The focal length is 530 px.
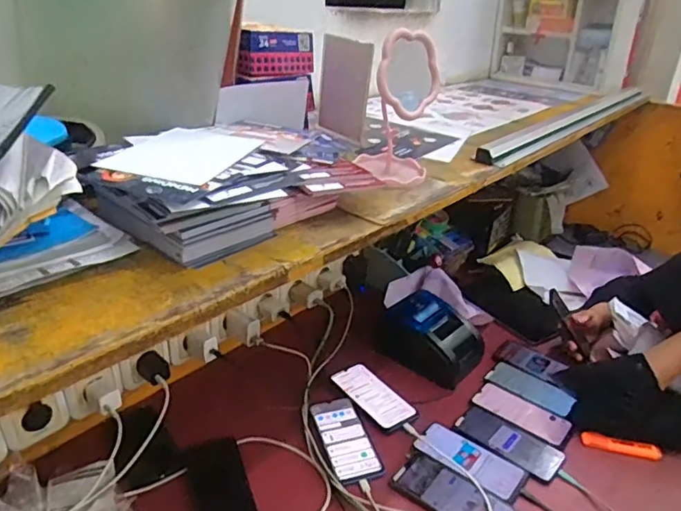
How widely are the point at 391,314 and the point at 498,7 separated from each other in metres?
1.096

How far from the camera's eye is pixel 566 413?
94.3cm

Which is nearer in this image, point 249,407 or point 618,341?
point 249,407

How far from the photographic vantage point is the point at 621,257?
1.363m

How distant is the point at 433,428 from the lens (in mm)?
882

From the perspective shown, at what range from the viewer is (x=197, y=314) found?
40.9cm

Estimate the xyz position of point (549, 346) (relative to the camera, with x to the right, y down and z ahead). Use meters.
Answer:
(0.447, 0.195, 1.136)

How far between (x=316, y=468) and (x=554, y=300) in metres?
0.607

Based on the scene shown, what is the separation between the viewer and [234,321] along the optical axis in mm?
941

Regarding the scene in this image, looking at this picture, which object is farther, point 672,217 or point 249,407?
point 672,217

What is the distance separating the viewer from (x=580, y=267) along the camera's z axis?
54.50 inches

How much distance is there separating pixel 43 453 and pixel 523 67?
5.203ft

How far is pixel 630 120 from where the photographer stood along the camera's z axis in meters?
1.600

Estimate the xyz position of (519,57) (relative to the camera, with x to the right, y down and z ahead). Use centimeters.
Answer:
(55.5, -61.4, 164.7)

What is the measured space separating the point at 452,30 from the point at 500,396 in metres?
1.111

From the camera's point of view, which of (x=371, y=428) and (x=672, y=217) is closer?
(x=371, y=428)

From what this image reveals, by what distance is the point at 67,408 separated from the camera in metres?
0.745

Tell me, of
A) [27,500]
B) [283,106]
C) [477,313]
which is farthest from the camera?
[477,313]

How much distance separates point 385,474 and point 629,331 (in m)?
0.571

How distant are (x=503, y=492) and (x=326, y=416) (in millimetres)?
295

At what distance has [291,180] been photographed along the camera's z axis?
1.677 feet

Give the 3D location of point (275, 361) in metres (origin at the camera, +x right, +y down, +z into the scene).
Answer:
(-0.114, 0.185, 0.929)

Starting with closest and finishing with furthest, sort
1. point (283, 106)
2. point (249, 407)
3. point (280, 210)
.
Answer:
point (280, 210) → point (283, 106) → point (249, 407)
